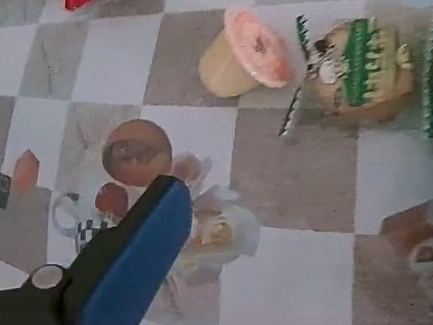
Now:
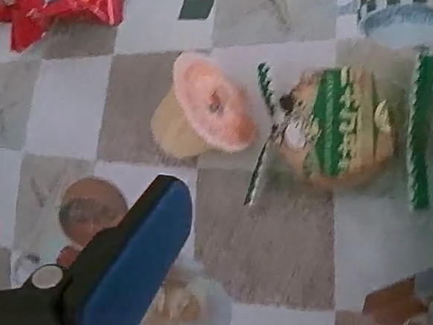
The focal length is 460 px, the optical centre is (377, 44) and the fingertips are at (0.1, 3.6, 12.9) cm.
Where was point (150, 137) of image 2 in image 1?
[196, 81]
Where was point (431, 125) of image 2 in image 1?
out of view
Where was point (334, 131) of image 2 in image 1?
[362, 69]
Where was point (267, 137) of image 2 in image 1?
[303, 77]
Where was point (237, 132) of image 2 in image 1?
[277, 72]
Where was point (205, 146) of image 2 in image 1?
[249, 81]
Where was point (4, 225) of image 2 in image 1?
[45, 168]
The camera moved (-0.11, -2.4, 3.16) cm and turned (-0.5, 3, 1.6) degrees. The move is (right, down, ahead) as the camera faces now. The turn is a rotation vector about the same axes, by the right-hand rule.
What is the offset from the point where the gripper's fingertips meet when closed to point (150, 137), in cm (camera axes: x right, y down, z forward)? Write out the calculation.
Match in image 1: (196, 81)
Lens distortion: too large to triangulate
Depth by eye ≈ 20.5 cm
Right of the camera ≈ -11.3 cm
Down from the camera ≈ 4.6 cm
From the fingertips = (right, down, depth) − fingertips = (-11.3, 4.6, 20.5) − (0.1, 3.6, 12.9) = (-11.4, 1.0, 7.6) cm
Would closing now pinch that exact spot? no
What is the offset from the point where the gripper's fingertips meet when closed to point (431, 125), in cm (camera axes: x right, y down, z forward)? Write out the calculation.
Match in image 1: out of view, so can't triangulate
Depth by eye ≈ 17.3 cm
Right of the camera = (x − centre x) × depth / focal length = (431 − 377) × 17.3 / 460 = 2.0 cm
Down from the camera = (y − centre y) × depth / focal length = (125 − 44) × 17.3 / 460 = 3.0 cm
From the fingertips = (right, down, depth) − fingertips = (2.0, 3.0, 17.3) − (0.1, 3.6, 12.9) = (1.9, -0.6, 4.4) cm
Would closing now pinch that exact spot? no
